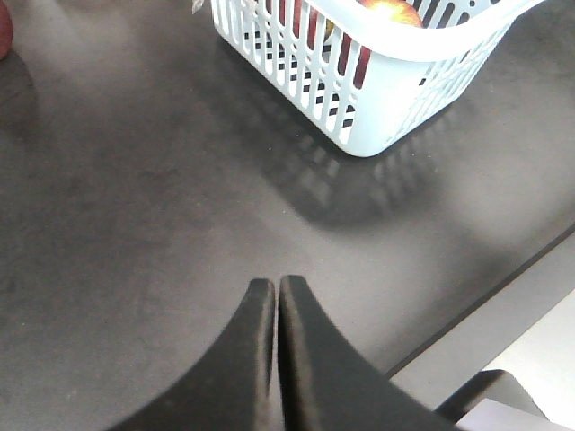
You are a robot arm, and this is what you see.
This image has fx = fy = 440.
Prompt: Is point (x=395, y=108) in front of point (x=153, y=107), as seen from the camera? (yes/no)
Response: Yes

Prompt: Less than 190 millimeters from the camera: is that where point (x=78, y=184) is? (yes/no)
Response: No

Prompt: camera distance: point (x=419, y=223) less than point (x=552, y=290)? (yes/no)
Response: No

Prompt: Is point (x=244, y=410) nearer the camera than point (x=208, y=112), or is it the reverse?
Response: Point (x=244, y=410)

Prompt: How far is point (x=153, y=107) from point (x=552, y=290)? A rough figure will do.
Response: 357 millimeters

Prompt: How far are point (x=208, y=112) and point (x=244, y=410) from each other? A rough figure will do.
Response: 370 millimeters

